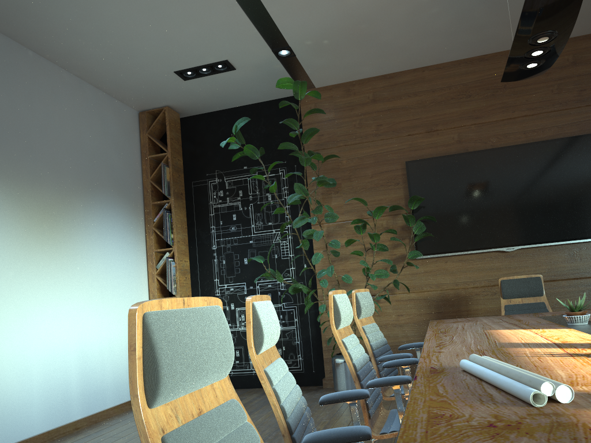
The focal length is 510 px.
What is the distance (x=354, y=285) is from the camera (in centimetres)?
616

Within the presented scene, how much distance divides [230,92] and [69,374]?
3731mm

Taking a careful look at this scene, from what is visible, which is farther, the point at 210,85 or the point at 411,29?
the point at 210,85

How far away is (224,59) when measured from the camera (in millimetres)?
5504

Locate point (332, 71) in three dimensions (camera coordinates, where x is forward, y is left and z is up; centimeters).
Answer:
(604, -44, 205)

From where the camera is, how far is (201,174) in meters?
6.94

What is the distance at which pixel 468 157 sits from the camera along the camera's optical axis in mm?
5839

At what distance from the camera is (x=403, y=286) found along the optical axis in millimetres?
6001

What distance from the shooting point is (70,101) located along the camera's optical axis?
5.45m

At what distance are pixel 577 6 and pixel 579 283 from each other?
3.51 meters

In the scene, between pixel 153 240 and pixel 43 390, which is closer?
pixel 43 390

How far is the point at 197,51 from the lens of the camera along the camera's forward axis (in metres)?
5.28

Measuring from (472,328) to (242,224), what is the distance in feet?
12.9

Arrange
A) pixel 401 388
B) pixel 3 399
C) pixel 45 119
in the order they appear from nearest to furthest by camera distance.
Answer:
pixel 401 388 < pixel 3 399 < pixel 45 119

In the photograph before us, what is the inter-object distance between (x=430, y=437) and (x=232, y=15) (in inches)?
177

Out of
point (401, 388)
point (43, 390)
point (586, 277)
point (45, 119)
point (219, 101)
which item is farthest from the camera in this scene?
point (219, 101)

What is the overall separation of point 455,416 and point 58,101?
17.4 ft

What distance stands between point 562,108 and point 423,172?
1646 millimetres

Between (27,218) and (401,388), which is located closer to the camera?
(401,388)

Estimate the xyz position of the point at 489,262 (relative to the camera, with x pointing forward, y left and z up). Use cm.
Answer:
(577, -218, -20)

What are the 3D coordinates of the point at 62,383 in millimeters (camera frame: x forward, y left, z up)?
(4882, 2229, -1320)

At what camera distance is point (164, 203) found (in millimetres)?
6583

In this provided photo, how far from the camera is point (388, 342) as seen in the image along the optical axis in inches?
236
